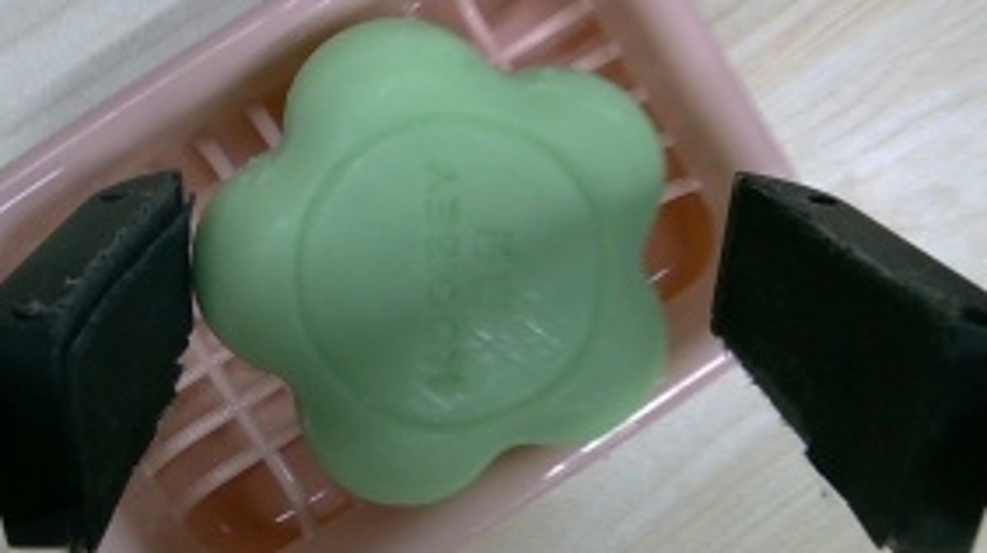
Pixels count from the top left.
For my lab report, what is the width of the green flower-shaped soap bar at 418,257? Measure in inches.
2.2 inches
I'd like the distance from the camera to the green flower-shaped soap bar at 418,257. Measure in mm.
94 millimetres
